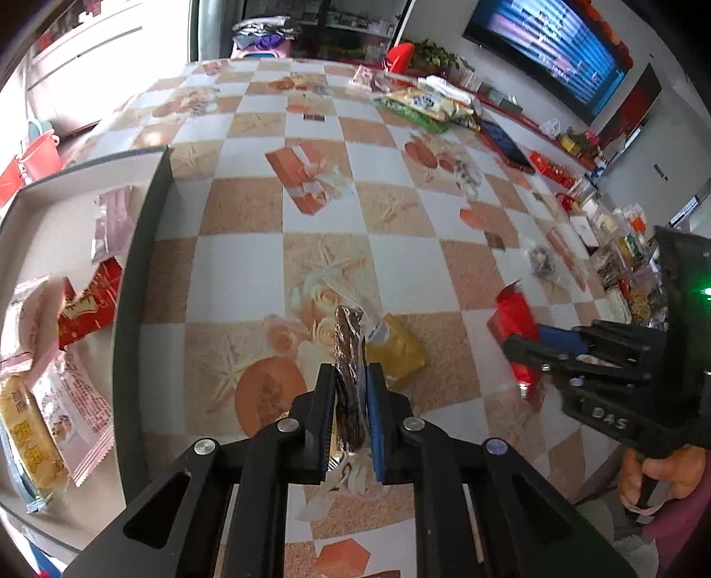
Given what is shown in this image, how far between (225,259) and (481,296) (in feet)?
0.65

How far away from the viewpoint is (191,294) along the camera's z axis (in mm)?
153

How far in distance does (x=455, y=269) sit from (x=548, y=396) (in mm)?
143

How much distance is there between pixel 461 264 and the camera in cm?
21.6

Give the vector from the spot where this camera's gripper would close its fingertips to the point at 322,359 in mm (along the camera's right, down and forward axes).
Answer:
(-15, -2, 26)

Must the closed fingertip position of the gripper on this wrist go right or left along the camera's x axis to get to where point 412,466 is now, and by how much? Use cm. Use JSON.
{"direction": "right", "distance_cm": 1.7}

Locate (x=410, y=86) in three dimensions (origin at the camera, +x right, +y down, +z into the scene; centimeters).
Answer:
(11.7, -41.4, 39.0)

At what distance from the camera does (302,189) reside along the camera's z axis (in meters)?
0.21

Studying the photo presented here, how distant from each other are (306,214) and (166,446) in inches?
7.32

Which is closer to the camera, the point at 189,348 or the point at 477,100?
the point at 189,348

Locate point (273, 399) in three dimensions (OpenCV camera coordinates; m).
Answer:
(-0.041, 0.053, 0.140)

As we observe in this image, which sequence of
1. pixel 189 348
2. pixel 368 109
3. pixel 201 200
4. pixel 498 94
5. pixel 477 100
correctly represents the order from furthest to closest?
pixel 498 94
pixel 477 100
pixel 368 109
pixel 201 200
pixel 189 348

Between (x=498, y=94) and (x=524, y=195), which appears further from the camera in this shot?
(x=498, y=94)

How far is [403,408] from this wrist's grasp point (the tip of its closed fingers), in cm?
4.7

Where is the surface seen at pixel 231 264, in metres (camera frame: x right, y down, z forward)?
(-0.078, -0.025, 0.168)

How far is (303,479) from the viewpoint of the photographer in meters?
0.06

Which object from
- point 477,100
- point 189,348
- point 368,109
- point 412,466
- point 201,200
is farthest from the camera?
point 477,100

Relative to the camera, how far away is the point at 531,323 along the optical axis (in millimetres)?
162

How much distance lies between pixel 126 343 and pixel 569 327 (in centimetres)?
38.2

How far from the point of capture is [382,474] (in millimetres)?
63

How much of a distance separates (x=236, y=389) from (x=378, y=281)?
4.57 inches

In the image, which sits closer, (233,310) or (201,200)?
(233,310)

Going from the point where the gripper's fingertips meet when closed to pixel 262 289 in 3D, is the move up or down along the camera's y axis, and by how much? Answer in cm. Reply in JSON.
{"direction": "up", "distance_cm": 4.3}

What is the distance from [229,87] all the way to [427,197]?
337 millimetres

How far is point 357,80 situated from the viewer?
13.85 inches

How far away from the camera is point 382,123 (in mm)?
301

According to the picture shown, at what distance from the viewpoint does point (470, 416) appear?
160 mm
